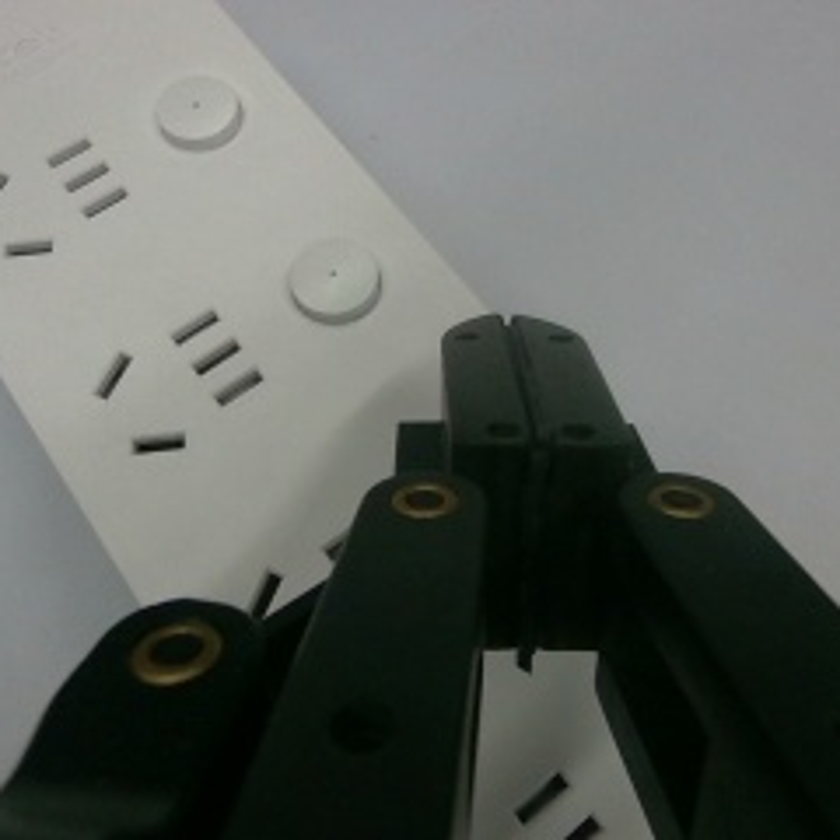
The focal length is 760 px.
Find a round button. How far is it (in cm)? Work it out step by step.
Pixel: (197, 113)
Opposite edges: (155, 113), (243, 113)
Span in pixels = 243 − 155 = 88 px
True span ≈ 1.5 cm
Depth = focal length × true span / span in pixels = 760 × 1.5 / 88 = 13.0 cm
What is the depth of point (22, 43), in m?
0.137
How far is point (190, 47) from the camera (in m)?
0.138
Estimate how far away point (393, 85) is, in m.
0.175
